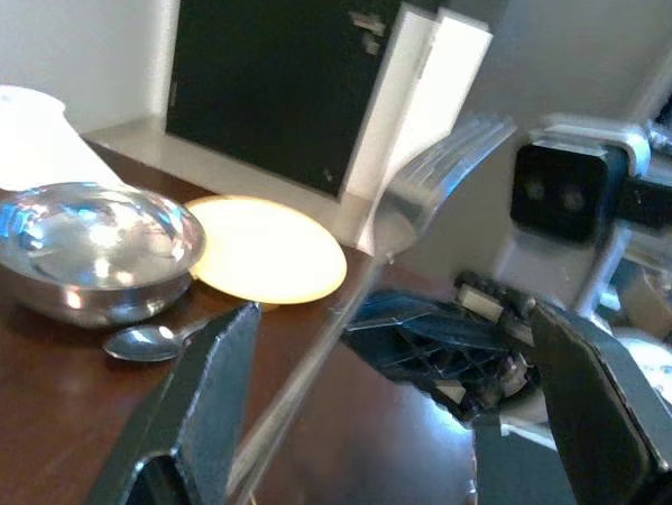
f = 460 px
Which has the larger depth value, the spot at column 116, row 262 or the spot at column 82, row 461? spot at column 116, row 262
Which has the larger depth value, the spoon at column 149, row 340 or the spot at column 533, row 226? spoon at column 149, row 340
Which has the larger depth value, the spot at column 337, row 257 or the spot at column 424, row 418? spot at column 337, row 257
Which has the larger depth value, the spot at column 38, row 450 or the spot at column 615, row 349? spot at column 38, row 450
